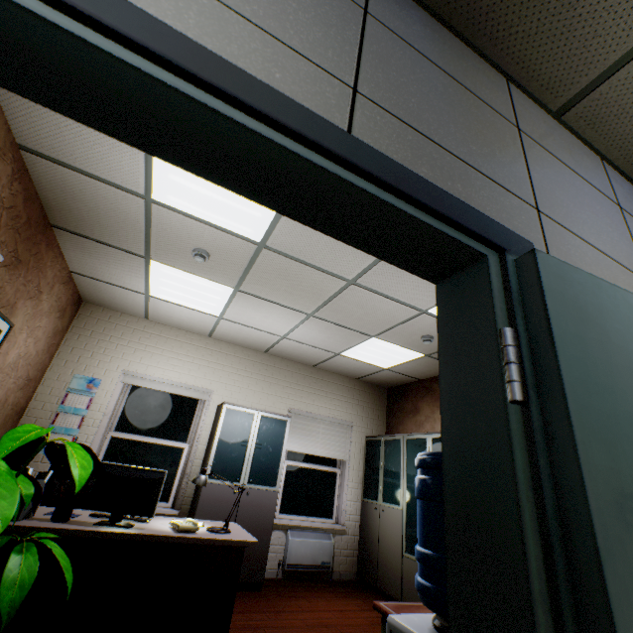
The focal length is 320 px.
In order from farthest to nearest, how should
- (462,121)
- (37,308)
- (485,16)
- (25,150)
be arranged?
(37,308)
(25,150)
(485,16)
(462,121)

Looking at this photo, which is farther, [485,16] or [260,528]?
[260,528]

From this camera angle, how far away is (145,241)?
321cm

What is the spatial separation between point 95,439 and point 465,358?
5074 millimetres

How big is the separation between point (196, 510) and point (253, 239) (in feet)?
11.7

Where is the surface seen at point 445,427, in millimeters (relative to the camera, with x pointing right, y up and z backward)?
(352, -301, -863)

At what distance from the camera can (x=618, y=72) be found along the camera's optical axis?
4.87 ft

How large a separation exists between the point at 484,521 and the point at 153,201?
302cm

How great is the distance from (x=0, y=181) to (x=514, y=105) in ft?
10.9

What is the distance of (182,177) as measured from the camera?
240cm

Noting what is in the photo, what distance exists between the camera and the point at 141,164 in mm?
2341

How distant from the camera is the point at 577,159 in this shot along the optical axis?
165 centimetres

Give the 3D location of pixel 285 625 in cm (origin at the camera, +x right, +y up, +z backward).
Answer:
(-32, -322, -331)

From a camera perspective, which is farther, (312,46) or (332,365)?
(332,365)

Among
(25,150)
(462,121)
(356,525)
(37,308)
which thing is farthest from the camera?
(356,525)

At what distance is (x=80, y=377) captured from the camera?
4.48 metres

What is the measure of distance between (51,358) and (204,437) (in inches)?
93.2

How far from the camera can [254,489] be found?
4.48m

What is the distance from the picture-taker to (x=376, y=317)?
400cm

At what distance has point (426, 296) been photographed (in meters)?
3.40

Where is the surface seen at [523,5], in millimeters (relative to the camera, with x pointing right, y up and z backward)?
(866, 1301, -1328)

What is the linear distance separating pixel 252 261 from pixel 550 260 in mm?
2780

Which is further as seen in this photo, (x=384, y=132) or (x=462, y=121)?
(x=462, y=121)
